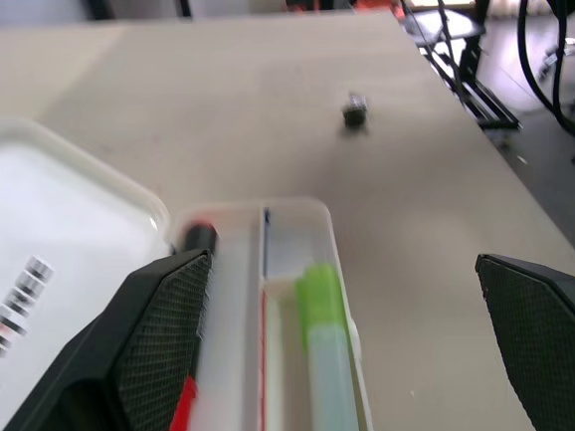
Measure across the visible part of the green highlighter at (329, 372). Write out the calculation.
Physical span ≈ 1.5 cm
Endpoints: (309, 374), (350, 370)
Span in pixels = √((350 − 309)² + (374 − 370)²) = 41 px
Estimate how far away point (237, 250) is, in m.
0.220
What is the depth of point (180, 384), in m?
0.080
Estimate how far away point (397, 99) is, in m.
0.364
